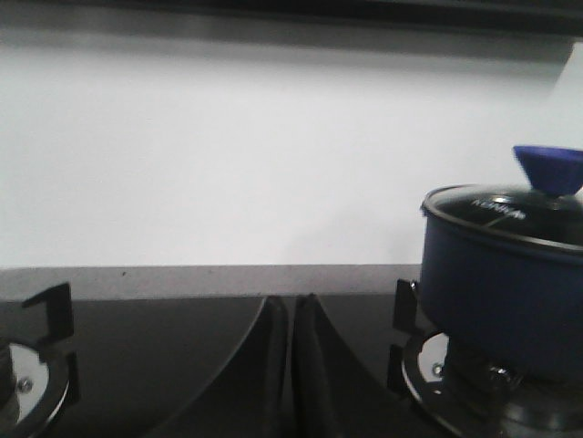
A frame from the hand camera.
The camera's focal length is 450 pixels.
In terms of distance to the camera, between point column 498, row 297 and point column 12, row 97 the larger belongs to point column 12, row 97.
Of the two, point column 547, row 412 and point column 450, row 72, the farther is point column 450, row 72.
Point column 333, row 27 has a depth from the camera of 526 mm.
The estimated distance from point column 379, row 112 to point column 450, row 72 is 101 mm.
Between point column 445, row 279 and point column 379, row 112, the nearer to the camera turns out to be point column 445, row 279.
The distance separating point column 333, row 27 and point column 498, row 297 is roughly 371 mm.
